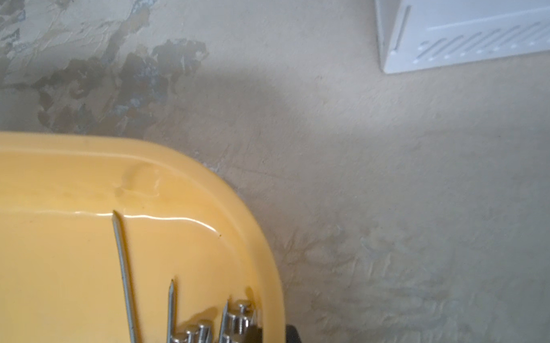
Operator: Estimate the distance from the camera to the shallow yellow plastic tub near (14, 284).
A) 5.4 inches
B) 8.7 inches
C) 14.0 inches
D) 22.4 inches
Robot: A)
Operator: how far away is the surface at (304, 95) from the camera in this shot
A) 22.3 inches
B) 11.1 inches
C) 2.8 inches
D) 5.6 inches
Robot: D)
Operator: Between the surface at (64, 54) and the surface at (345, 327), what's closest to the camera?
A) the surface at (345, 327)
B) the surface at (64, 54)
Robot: A)
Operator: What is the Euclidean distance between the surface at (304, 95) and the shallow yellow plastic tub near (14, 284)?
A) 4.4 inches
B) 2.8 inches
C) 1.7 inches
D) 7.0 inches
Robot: D)
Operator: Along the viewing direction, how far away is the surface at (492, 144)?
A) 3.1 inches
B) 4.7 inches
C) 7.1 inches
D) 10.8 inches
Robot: B)
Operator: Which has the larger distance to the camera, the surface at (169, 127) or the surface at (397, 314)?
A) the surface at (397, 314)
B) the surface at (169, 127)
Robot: B)
